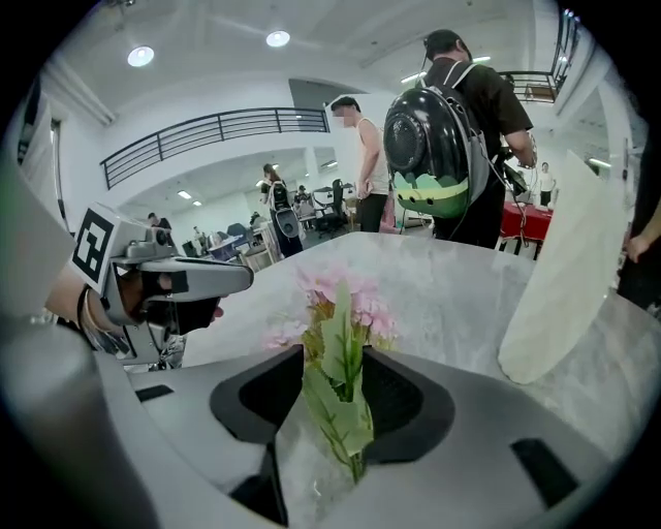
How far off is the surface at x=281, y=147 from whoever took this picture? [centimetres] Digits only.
335.0
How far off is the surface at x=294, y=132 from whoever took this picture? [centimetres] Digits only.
335.5
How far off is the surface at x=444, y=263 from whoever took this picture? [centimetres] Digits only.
32.7
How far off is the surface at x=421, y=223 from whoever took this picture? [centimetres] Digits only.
300.0
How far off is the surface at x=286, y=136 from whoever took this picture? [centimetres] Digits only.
330.3
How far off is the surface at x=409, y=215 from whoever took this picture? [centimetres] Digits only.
327.5
